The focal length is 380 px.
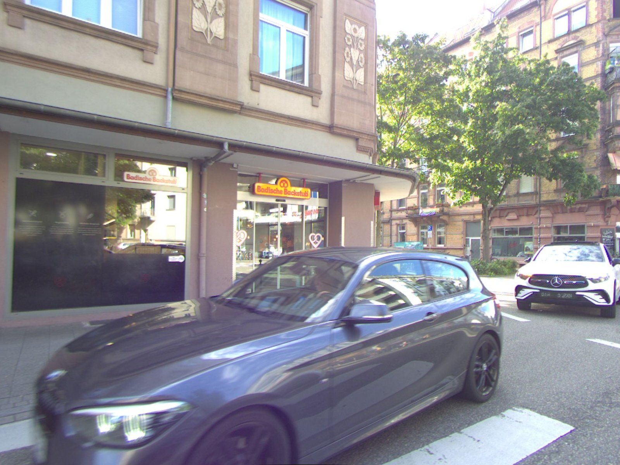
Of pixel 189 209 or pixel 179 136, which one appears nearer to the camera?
pixel 179 136

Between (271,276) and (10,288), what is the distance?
16.1 feet

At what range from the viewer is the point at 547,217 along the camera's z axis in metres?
26.7

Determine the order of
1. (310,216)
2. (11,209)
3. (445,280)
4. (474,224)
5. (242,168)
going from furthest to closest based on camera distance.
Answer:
1. (474,224)
2. (310,216)
3. (242,168)
4. (11,209)
5. (445,280)

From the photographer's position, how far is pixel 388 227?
1562 inches

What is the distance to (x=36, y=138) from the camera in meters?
6.21

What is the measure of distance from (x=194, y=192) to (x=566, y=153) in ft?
75.8

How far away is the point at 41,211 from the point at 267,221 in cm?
1318

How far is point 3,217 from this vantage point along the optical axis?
5.95 metres

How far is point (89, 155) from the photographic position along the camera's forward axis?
7.38 m

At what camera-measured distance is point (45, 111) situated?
542 centimetres

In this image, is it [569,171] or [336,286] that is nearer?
[336,286]

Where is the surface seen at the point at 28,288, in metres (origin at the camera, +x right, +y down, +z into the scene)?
(-4.54, 0.87, 6.10)

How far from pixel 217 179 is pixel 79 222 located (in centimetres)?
264

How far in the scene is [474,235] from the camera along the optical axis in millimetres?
31637

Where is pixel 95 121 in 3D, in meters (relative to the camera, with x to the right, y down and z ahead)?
(-3.27, -1.63, 5.81)

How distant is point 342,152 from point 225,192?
3426mm

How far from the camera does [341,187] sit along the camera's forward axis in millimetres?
9799

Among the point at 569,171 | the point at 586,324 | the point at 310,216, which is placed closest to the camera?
the point at 586,324

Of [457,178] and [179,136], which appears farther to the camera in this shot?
[457,178]

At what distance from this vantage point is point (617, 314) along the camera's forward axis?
815 centimetres

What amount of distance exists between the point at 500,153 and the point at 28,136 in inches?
993

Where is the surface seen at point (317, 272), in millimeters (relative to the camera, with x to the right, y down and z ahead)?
(71, 350, 3473)
